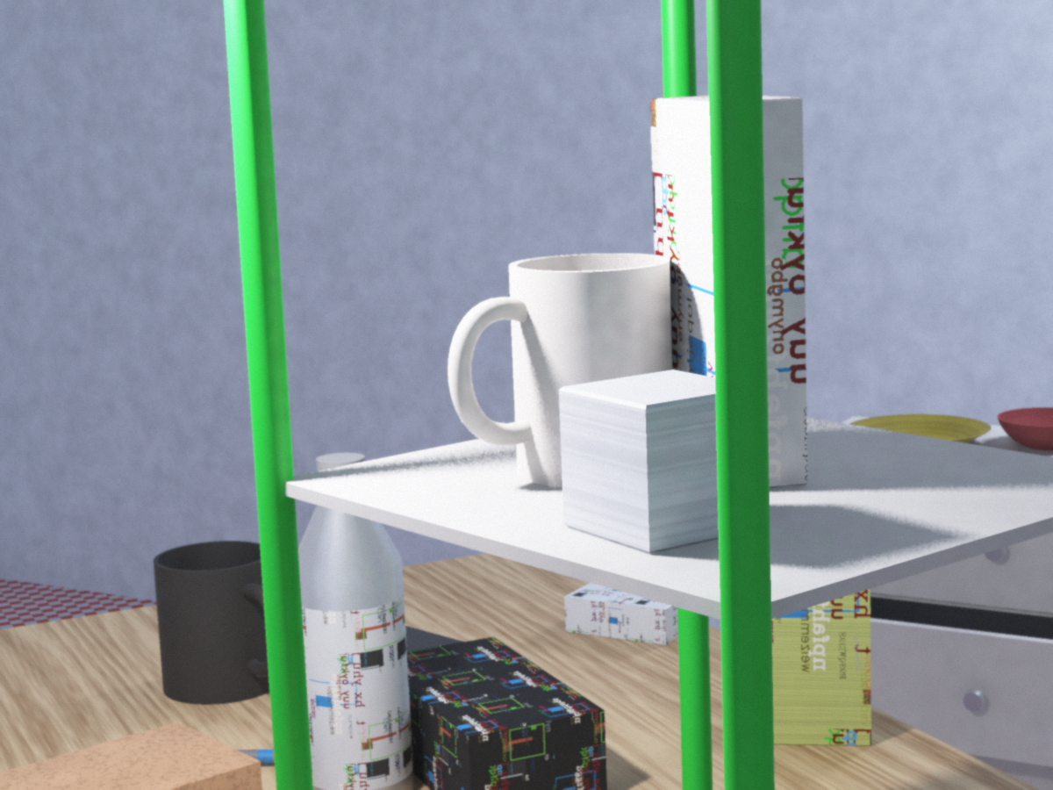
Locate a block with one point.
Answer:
[641, 460]

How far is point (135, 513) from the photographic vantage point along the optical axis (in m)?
5.108

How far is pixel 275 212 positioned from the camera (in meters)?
0.860

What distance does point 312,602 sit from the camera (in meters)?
1.171

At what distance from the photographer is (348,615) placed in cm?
116.7

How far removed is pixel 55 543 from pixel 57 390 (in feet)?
1.433

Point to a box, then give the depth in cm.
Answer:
[619, 615], 151.6 cm

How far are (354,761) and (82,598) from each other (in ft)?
13.627

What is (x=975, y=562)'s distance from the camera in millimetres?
2446

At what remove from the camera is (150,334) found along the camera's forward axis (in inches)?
195.74

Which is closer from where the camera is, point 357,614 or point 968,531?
point 968,531

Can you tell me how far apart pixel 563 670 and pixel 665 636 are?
0.095m

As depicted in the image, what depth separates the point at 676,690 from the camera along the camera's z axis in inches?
54.91

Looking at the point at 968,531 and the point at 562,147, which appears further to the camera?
the point at 562,147

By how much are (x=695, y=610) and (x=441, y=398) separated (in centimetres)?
388.0

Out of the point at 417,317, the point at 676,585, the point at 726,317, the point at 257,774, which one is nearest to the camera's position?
the point at 726,317

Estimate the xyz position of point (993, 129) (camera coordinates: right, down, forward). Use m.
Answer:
(0.920, -0.522, 3.768)

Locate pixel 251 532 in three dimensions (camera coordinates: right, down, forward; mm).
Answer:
(-706, 353, 4914)

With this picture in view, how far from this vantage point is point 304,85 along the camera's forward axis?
15.054 feet
